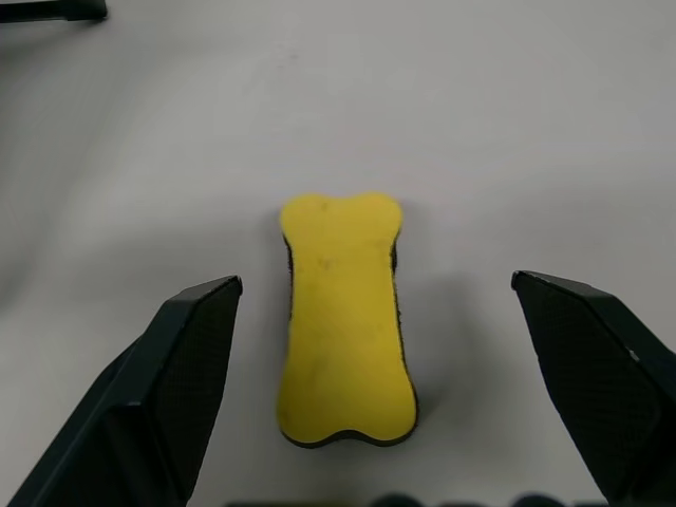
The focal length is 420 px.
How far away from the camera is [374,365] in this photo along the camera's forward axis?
9.9 centimetres

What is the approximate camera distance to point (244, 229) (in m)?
0.137

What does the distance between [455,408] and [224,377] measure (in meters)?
0.058

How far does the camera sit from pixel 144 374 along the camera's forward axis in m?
0.062

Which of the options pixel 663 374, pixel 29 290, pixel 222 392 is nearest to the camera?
pixel 663 374

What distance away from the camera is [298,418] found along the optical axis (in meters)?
0.093

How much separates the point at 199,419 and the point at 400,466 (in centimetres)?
5.4

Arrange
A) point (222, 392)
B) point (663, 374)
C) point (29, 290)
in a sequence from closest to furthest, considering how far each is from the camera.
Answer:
point (663, 374) → point (222, 392) → point (29, 290)

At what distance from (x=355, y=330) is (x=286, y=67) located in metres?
0.129

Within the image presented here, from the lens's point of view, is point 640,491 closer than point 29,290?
Yes

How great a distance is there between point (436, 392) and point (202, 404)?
0.200 feet

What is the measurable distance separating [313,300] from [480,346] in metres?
0.047

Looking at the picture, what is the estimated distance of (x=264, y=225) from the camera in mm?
138

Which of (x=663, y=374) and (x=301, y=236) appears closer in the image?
(x=663, y=374)

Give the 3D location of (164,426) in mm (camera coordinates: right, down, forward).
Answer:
(-26, 26, 63)

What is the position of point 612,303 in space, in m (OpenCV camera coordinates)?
(0.050, 0.009, 0.074)

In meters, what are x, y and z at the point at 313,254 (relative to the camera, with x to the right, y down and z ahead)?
(-0.005, 0.000, 0.114)

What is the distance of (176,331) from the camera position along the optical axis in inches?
2.73

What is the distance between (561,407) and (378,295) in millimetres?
47

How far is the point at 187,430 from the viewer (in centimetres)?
7.0

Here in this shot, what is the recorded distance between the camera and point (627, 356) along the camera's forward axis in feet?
0.211

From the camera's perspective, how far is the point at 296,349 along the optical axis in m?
0.101
